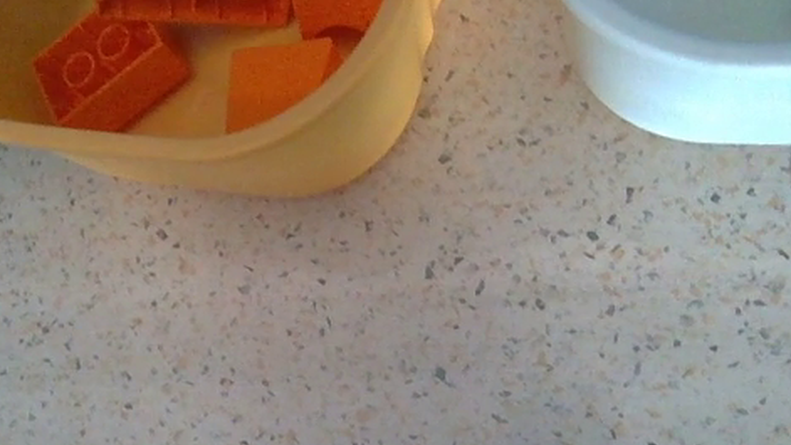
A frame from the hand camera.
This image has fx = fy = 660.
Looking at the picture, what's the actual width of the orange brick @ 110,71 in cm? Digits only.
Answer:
4.9
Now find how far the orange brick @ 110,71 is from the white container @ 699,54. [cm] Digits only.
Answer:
18.6
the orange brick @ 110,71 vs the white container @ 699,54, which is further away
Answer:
orange brick
